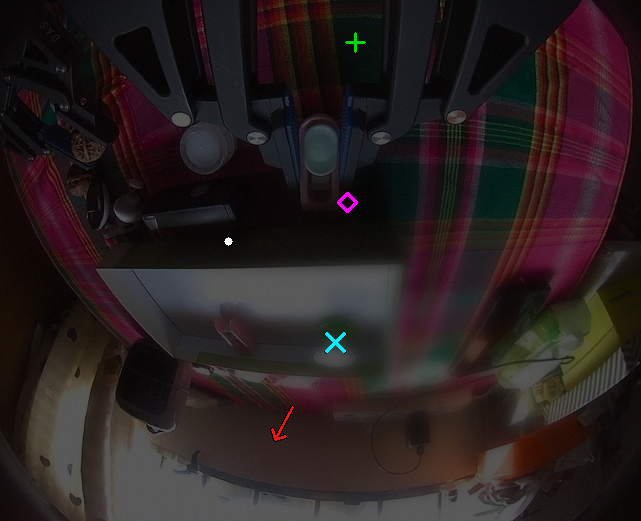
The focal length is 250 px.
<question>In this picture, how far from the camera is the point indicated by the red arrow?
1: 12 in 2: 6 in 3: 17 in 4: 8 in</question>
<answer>3</answer>
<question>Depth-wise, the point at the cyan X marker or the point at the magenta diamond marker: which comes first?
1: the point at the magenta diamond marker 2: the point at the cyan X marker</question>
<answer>1</answer>
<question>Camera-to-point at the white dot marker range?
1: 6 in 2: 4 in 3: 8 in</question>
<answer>1</answer>
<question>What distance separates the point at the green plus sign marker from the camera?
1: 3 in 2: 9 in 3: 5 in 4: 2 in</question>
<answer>1</answer>
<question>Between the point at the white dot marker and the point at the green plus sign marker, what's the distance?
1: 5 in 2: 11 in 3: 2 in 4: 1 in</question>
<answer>1</answer>
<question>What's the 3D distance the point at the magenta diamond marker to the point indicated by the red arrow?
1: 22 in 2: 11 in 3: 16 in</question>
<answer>1</answer>
